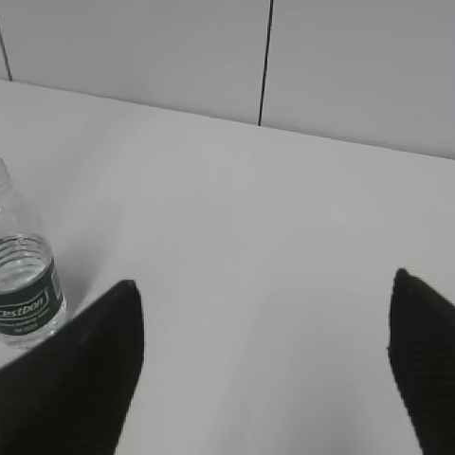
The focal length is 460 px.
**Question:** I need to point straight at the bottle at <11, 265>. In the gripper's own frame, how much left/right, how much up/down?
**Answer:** Left: 18.3 centimeters and down: 10.5 centimeters

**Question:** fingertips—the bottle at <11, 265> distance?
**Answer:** Roughly 29.1 centimeters

